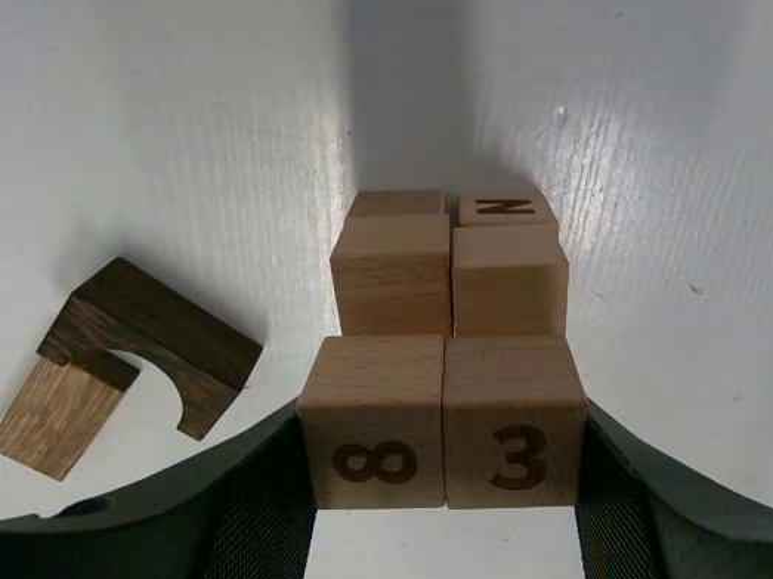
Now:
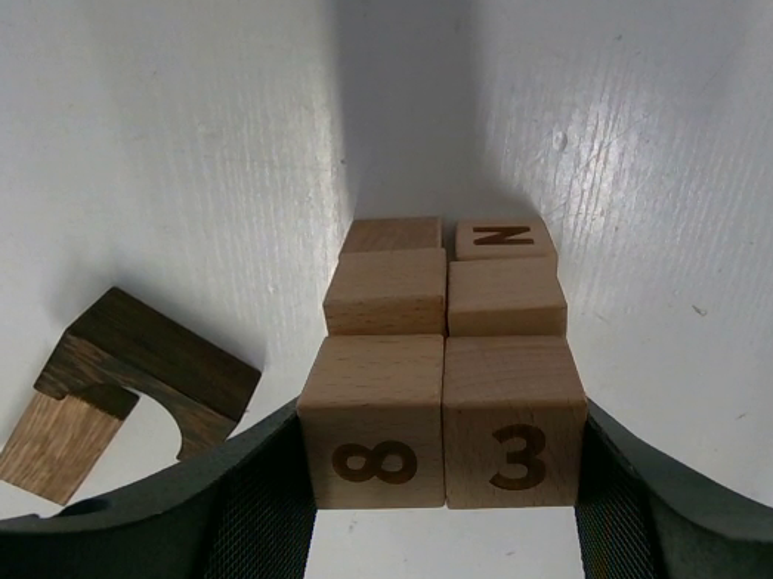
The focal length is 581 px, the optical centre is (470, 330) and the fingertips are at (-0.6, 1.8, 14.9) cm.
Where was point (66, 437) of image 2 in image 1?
[66, 408]
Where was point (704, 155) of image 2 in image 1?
[700, 133]
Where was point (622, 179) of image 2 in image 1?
[621, 155]
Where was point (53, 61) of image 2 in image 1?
[67, 27]
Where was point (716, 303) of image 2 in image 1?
[711, 282]
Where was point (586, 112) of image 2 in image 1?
[586, 88]
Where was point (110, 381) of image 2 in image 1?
[113, 347]
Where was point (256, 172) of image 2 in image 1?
[263, 142]
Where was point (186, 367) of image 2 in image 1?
[189, 335]
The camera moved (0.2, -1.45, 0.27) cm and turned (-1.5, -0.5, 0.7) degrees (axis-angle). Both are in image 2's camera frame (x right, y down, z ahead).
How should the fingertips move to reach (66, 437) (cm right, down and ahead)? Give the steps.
In image 1: (66, 408)
Lens distortion: small
Without the rotation = (66, 408) rotated by (1.5, 0.5, -0.7) degrees = (76, 397)
Disparity in y = 397 - 437 = -40 px
Pixels from centre = 397 - 330 = 67 px
Depth = (focal length * move down - pixels from centre * move ahead) / disparity = (581 * (-1.45) - 67 * 0.27) / (-40) = (-842.45 - 18.09) / (-40) = -860.54 / (-40) = 21.5 cm
Right of the camera ≈ -15.2 cm
Down from the camera ≈ 4.0 cm
Offset = (right, down, depth) - fingertips = (-15.2, 4.0, 21.5) - (-0.6, 1.8, 14.9) = (-14.6, 2.2, 6.6) cm
Between the fingers? no
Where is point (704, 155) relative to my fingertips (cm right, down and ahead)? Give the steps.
In image 1: (700, 133)
Lens distortion: small
Without the rotation = (700, 133) rotated by (1.5, 0.5, -0.7) degrees = (706, 112)
Disparity in y = 112 - 155 = -43 px
Pixels from centre = 112 - 330 = -218 px
Depth = (focal length * move down - pixels from centre * move ahead) / disparity = (581 * (-1.45) - (-218) * 0.27) / (-43) = (-842.45 - (-58.86)) / (-43) = -783.59 / (-43) = 18.2 cm
Right of the camera = (x - centre x) * depth / focal length = (704 - 470) * 18.2 / 581 = 7.3 cm
Down from the camera = (y - centre y) * depth / focal length = (155 - 330) * 18.2 / 581 = -5.5 cm
Offset = (right, down, depth) - fingertips = (7.3, -5.5, 18.2) - (-0.6, 1.8, 14.9) = (7.9, -7.3, 3.3) cm
Between the fingers? no
